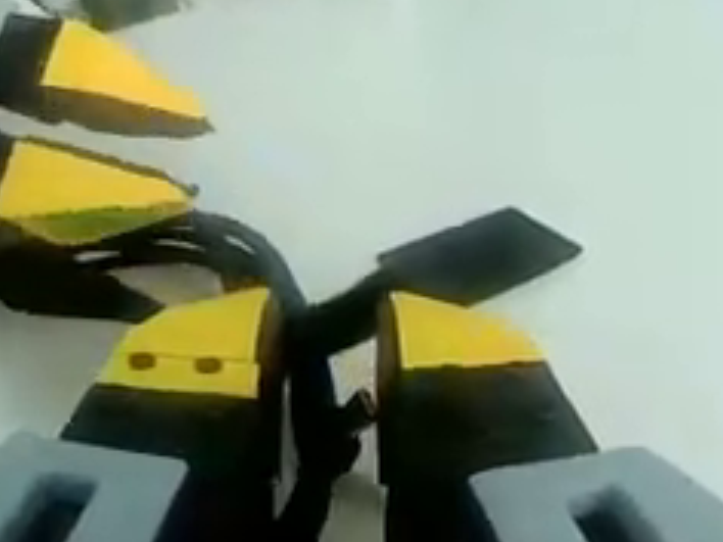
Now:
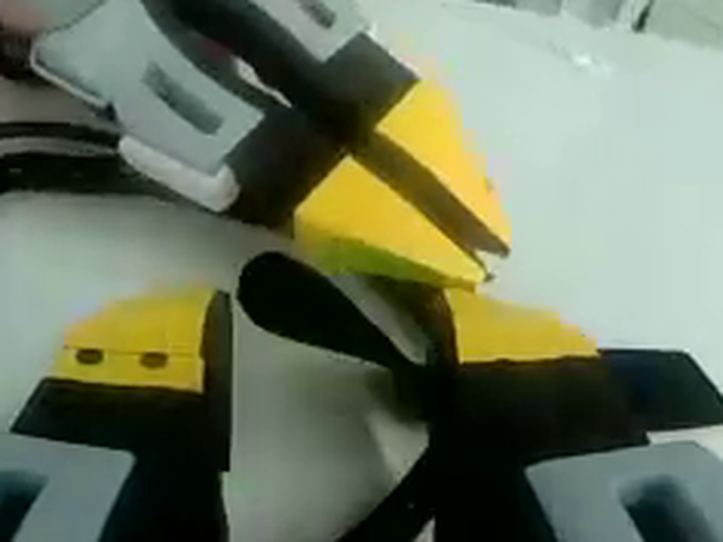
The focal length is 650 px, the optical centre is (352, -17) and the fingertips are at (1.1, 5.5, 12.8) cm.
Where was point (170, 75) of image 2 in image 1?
out of view
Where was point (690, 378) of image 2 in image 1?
[523, 230]
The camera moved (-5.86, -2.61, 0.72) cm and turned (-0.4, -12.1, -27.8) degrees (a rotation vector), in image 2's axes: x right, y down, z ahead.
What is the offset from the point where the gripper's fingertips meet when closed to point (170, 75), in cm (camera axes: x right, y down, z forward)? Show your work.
Match in image 1: out of view, so can't triangulate
Depth by eye: about 15.7 cm
Right of the camera: about -4.6 cm
Down from the camera: about 2.3 cm
From the fingertips = (right, down, depth) - fingertips = (-4.6, 2.3, 15.7) - (1.1, 5.5, 12.8) = (-5.7, -3.2, 2.9) cm
Between the fingers? no
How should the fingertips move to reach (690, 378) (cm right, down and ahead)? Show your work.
Match in image 1: (523, 230)
Lens distortion: too large to triangulate
Depth by eye: about 14.8 cm
Right of the camera: about 10.1 cm
Down from the camera: about 11.8 cm
From the fingertips = (right, down, depth) - fingertips = (10.1, 11.8, 14.8) - (1.1, 5.5, 12.8) = (9.0, 6.3, 2.0) cm
Between the fingers? no
